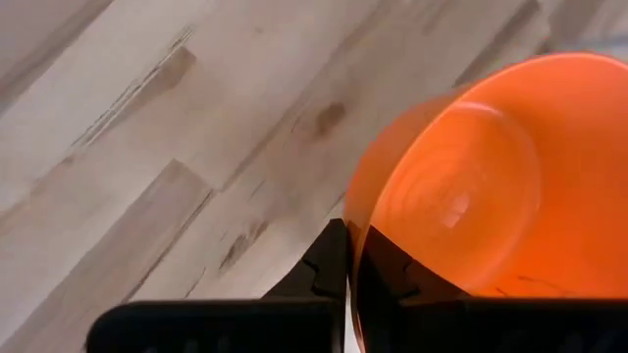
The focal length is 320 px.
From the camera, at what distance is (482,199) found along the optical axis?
144mm

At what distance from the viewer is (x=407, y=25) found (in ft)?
0.866

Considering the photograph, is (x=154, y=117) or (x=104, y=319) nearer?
(x=104, y=319)

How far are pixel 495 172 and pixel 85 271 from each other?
26.5 cm

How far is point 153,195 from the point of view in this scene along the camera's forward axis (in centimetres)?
22.7

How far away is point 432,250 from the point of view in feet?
0.470

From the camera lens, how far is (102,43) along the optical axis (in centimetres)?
19.9

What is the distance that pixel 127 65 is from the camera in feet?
0.676

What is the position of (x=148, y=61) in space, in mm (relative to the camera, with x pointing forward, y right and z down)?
(210, -113, -77)

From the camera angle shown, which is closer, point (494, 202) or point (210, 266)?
point (494, 202)

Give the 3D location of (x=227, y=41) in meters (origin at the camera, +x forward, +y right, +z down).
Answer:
(0.222, -0.065, -0.095)

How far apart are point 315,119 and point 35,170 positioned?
19.0 cm

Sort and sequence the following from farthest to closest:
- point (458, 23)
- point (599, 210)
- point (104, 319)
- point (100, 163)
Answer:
point (458, 23)
point (100, 163)
point (599, 210)
point (104, 319)

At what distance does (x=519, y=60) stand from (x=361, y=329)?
0.328 m

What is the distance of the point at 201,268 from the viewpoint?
248mm

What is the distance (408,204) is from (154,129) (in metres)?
0.179

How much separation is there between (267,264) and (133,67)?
0.174 metres

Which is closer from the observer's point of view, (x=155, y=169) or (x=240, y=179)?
(x=155, y=169)

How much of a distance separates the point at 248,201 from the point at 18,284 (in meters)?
0.159

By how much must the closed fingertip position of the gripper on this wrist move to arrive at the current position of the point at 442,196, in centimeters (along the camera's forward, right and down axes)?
(3.0, 4.3, -1.0)

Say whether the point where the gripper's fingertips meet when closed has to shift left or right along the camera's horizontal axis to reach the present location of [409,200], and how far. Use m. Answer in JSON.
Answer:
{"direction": "right", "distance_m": 0.027}

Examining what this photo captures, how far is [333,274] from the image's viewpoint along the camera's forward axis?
6.7 cm

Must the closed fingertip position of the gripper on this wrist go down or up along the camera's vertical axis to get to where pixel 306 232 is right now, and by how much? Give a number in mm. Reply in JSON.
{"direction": "down", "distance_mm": 29}

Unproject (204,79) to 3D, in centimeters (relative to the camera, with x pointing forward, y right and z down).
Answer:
(22.3, -8.0, -6.8)

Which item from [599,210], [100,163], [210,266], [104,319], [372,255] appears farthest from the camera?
[210,266]

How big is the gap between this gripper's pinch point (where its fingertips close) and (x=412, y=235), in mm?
43

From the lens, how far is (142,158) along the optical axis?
0.721ft
